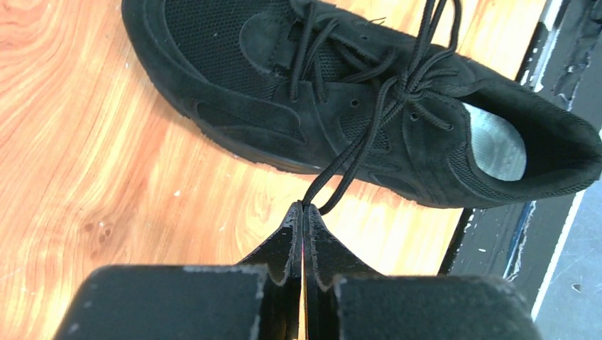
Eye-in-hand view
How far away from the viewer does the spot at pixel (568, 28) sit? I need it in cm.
That's 29.7 cm.

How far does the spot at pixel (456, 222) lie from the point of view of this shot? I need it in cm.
I'd estimate 28.3 cm.

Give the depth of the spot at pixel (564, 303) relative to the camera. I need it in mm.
Its depth is about 332 mm.

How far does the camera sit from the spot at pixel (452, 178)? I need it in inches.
The camera is 6.6 in from the spot at pixel (452, 178).

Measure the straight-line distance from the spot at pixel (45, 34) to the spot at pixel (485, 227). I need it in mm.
I'd say 373 mm.

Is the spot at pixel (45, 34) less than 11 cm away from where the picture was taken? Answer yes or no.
No

